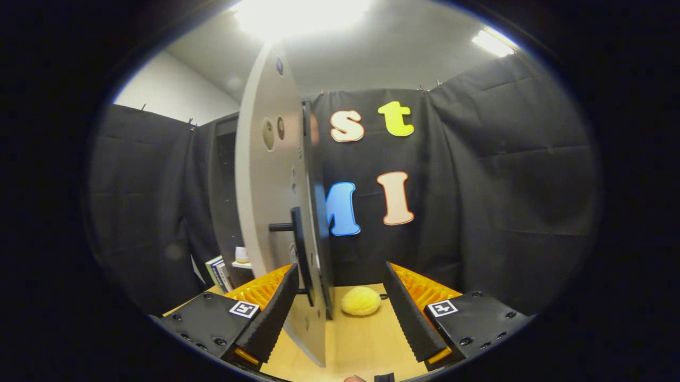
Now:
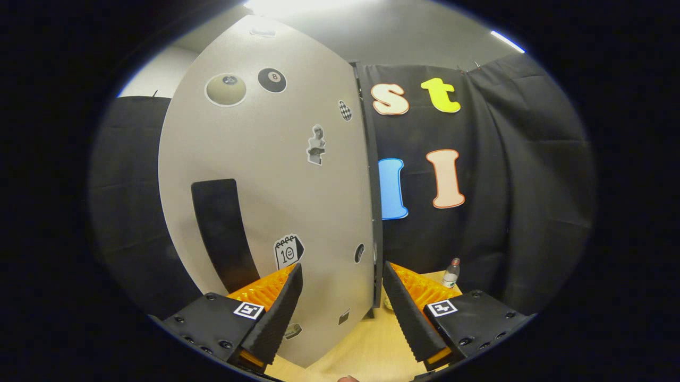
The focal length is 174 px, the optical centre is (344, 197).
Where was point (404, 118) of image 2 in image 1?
[357, 144]
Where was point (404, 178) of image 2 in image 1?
[356, 199]
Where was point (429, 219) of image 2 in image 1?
[380, 235]
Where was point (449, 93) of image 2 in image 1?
[405, 116]
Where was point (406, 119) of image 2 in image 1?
[359, 145]
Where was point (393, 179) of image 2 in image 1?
[346, 200]
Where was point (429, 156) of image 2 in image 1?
[379, 179]
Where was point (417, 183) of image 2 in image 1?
[368, 203]
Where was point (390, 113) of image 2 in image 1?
[346, 140]
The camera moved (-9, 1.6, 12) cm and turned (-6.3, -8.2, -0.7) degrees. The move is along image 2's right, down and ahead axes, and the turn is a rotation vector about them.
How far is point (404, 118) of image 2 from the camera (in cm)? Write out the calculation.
In image 1: (357, 144)
Lens distortion: too large to triangulate
Estimated depth ≈ 77.0 cm
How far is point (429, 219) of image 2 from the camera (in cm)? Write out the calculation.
In image 1: (380, 235)
Lens distortion: too large to triangulate
Estimated depth ≈ 78.2 cm
